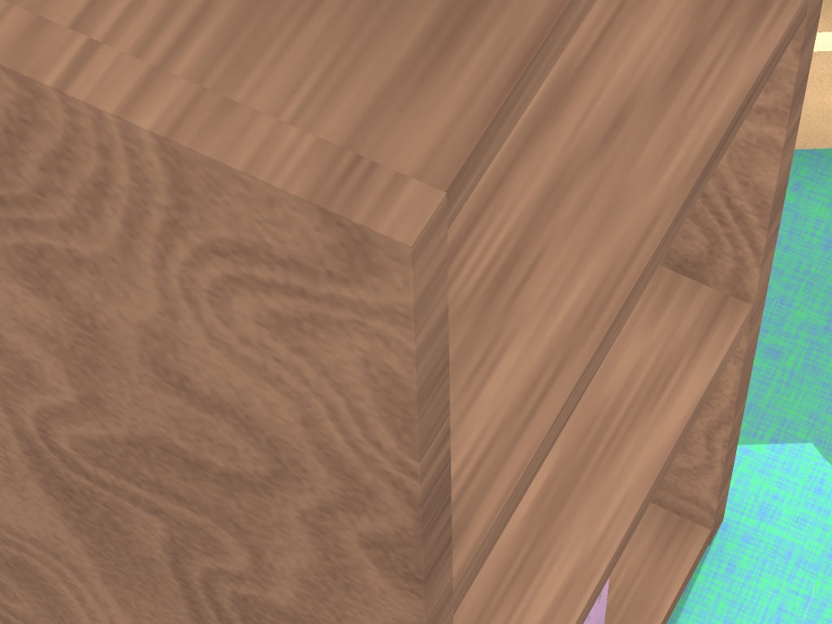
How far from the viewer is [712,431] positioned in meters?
0.958

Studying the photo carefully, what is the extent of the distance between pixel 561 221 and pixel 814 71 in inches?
17.76

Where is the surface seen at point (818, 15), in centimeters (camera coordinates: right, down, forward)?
(12.6, -9.3, 74.9)

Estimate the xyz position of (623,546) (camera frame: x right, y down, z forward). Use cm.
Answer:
(7.2, 8.1, 83.2)

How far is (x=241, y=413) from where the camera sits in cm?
55.7

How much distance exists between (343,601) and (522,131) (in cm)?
15.7

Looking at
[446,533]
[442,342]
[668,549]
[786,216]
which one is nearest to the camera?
[442,342]

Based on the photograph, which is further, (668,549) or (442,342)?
(668,549)

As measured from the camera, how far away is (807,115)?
3.693 feet

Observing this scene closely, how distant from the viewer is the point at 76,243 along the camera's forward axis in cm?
53.0

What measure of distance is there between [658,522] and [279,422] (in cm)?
50.0

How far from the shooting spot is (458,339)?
2.155 ft

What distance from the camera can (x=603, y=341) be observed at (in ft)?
2.159

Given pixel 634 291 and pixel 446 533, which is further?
pixel 634 291

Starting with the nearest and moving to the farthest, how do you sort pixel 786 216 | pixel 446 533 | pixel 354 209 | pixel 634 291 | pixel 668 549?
pixel 354 209 < pixel 446 533 < pixel 634 291 < pixel 668 549 < pixel 786 216

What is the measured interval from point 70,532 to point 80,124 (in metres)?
0.221

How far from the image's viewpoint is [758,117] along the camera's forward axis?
0.784 m

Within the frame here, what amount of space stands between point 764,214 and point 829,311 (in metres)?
0.285

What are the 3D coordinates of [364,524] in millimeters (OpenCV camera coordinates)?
(-12, 51, 571)

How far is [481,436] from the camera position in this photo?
25.21 inches

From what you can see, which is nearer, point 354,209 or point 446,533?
point 354,209

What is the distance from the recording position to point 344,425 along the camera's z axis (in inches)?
21.02

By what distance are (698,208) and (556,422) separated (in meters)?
0.215
